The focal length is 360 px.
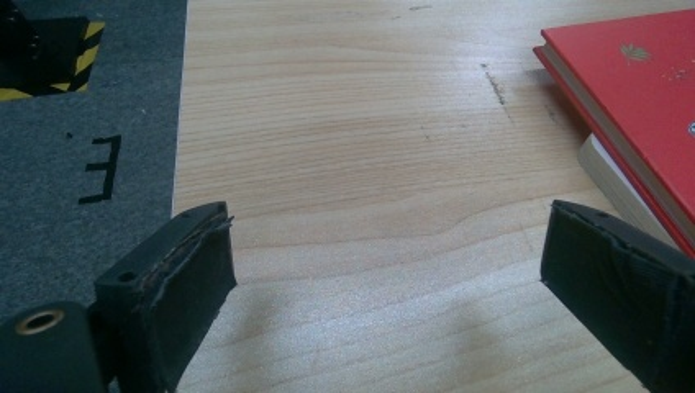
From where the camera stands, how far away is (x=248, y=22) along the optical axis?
0.642ft

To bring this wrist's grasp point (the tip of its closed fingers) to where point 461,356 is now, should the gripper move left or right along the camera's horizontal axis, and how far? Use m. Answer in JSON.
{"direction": "right", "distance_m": 0.026}

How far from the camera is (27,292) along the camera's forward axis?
2.271 ft

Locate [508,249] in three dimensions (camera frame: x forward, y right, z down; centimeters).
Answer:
(13.1, 5.9, 2.0)

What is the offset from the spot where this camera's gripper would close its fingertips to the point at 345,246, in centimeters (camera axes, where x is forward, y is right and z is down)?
(1.6, -1.1, 1.1)

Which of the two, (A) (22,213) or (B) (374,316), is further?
(A) (22,213)

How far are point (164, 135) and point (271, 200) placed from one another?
899mm

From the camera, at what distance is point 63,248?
742 millimetres

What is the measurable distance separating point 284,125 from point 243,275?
0.228ft

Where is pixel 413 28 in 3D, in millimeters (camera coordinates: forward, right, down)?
(198, 37, -94)

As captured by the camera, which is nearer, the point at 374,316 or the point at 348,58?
the point at 374,316

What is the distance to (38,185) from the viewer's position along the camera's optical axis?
815mm

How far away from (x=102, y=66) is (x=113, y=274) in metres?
1.246

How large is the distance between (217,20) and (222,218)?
0.518ft

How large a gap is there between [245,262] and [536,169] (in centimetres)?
12.4

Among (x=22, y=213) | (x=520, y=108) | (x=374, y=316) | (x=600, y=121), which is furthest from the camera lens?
(x=22, y=213)

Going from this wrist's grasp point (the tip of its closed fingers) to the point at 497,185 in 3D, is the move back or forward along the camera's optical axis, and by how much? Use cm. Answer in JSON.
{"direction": "forward", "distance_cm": 3.2}

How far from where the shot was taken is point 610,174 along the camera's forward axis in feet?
0.458

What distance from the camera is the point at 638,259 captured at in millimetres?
66

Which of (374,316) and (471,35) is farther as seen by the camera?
(471,35)

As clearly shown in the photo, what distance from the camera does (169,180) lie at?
840 mm

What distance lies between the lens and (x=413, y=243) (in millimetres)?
131

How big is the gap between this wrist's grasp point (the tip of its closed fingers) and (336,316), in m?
0.035

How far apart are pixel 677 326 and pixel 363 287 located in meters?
0.081

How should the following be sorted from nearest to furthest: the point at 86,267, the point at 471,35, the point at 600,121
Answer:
the point at 600,121 < the point at 471,35 < the point at 86,267

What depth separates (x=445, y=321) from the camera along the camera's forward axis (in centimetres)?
11.7

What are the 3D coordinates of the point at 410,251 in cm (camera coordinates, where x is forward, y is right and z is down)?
(13.0, 2.3, 2.0)
